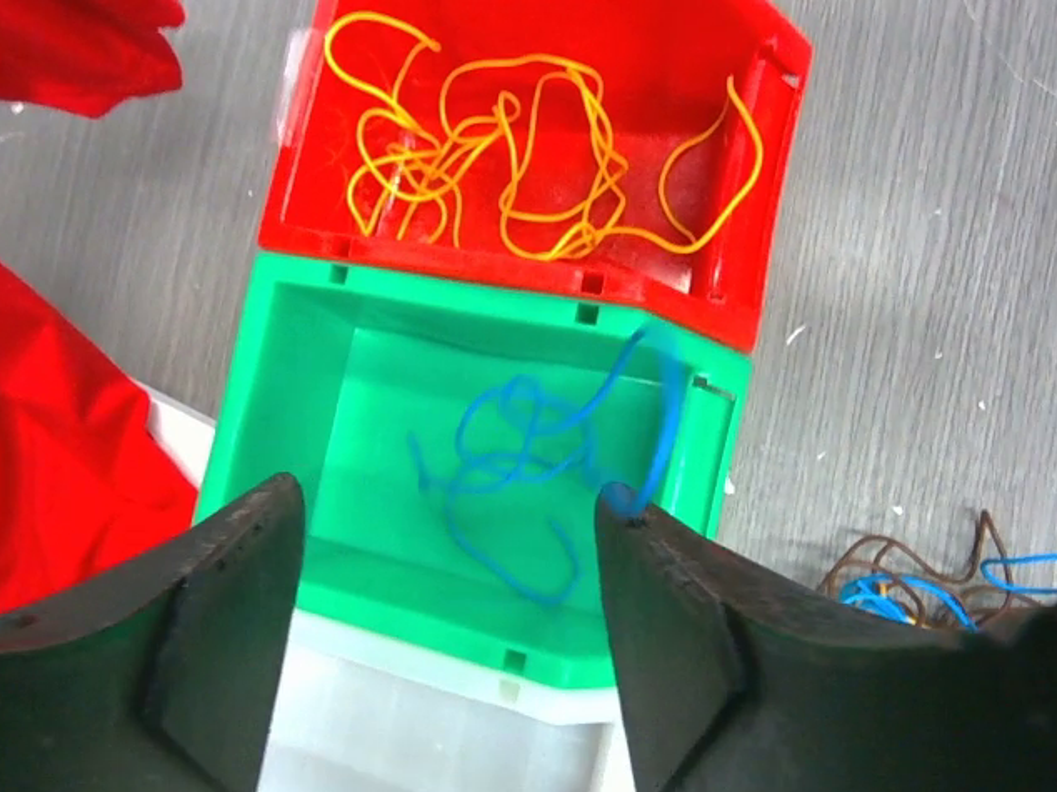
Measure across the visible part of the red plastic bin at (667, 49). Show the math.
True size ≈ 18.0 cm
Edges: (295, 84), (781, 181)
Size in the image = sqrt((781 - 295)^2 + (181 - 84)^2) = 496 px
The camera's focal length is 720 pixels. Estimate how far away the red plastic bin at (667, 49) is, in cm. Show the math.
Distance = focal length * true size / size in the image = 720 * 18.0 / 496 = 26.1 cm
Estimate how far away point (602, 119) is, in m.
0.303
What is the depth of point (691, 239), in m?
0.293
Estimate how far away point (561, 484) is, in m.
0.302
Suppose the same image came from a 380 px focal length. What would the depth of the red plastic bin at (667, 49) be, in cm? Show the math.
Distance = focal length * true size / size in the image = 380 * 18.0 / 496 = 13.8 cm
